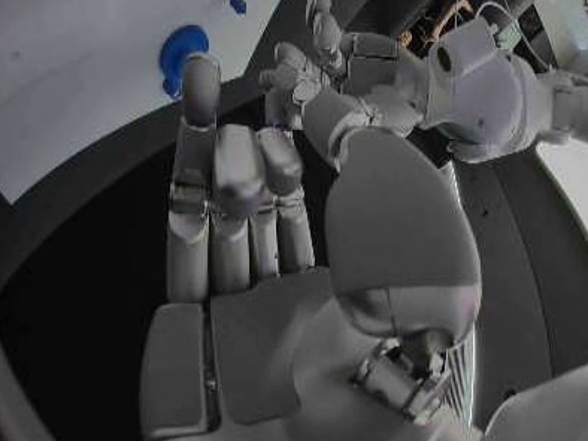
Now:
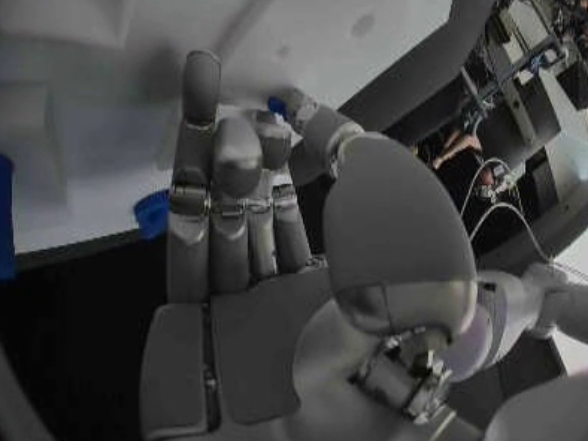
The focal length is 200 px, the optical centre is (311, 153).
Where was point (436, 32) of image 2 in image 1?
out of view
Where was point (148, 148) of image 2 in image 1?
out of view
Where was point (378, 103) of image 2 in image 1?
out of view
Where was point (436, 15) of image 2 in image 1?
out of view
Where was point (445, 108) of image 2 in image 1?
out of view
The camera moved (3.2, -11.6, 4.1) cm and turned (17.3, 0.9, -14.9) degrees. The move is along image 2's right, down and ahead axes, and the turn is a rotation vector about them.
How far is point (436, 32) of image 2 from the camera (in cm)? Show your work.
Same point in image 1: out of view, so can't triangulate
Depth by eye: about 18.7 cm
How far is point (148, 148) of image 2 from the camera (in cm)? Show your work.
Same point in image 1: out of view, so can't triangulate
Depth by eye: about 11.0 cm
